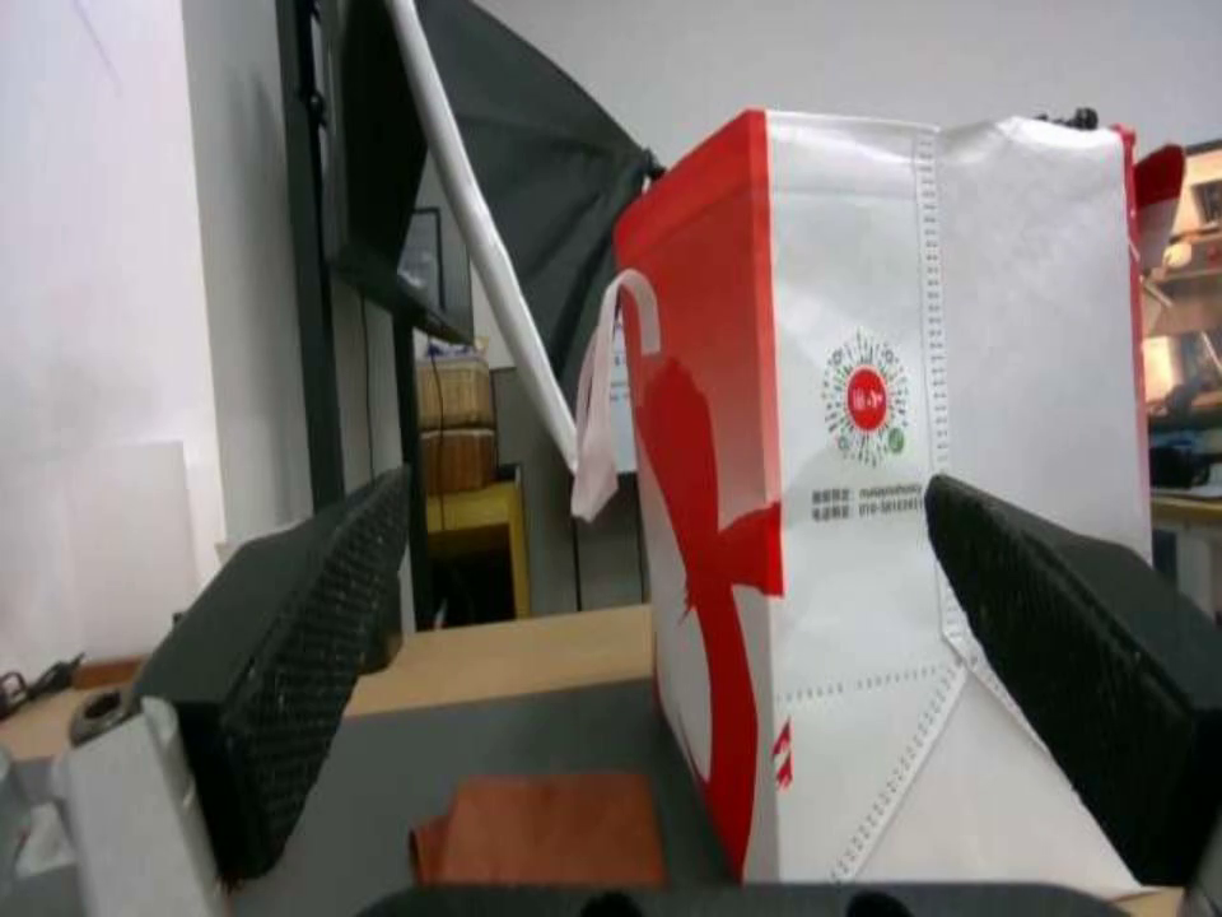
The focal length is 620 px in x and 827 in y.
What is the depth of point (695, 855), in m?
0.349
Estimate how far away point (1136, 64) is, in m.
2.650
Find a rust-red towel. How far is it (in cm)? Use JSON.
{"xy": [546, 828], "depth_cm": 35.2}
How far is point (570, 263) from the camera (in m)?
1.086
